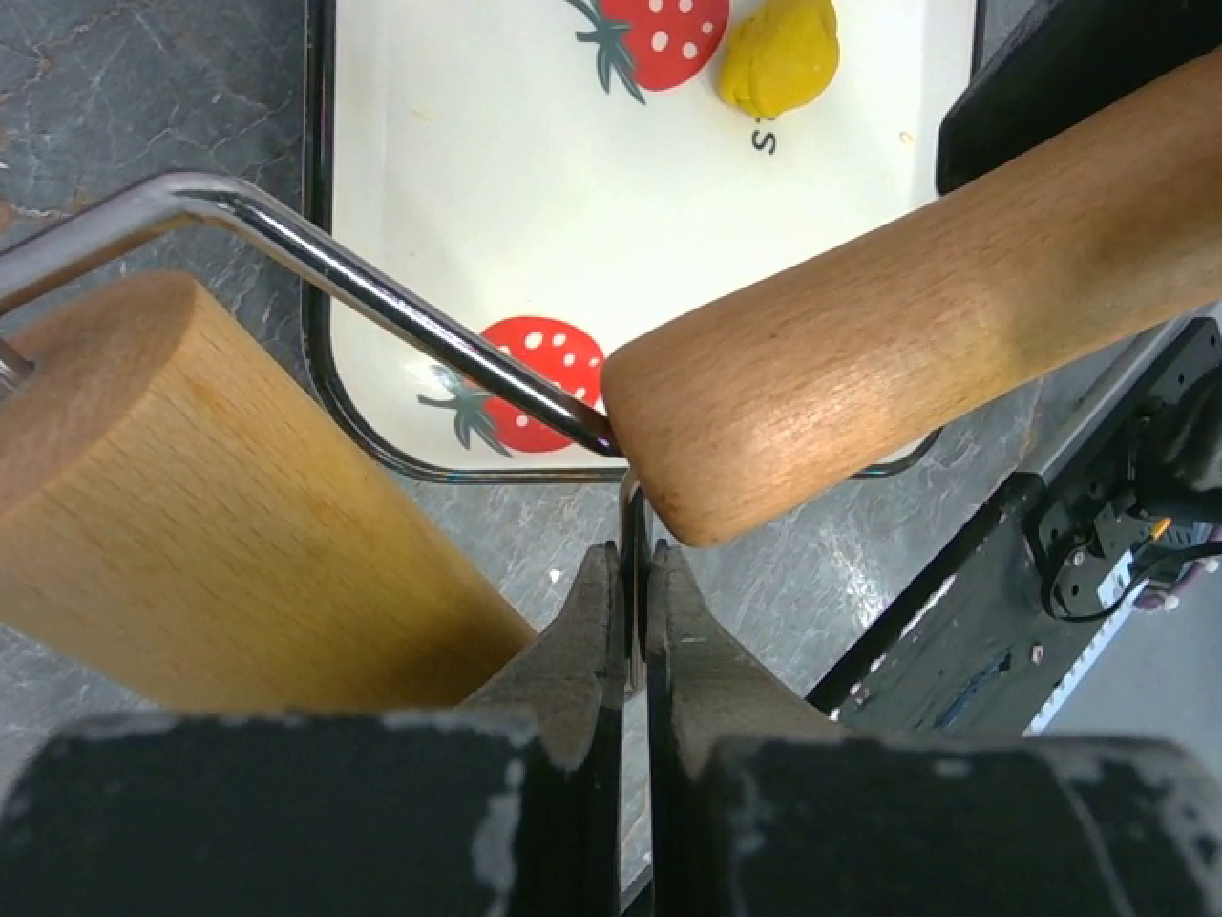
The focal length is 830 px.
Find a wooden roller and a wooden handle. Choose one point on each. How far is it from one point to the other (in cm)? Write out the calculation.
Wooden roller: at (172, 518), depth ~ 7.8 cm
Wooden handle: at (974, 287), depth ~ 9.1 cm
Gap in the image plane ~ 8.4 cm
Depth gap = 9.1 - 7.8 = 1.3 cm
Distance = sqrt(gap in the image plane**2 + depth gap**2) = sqrt(8.4**2 + 1.3**2) = 8.5 cm
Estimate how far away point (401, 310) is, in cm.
8.9
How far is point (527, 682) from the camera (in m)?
0.086
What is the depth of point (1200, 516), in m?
0.427
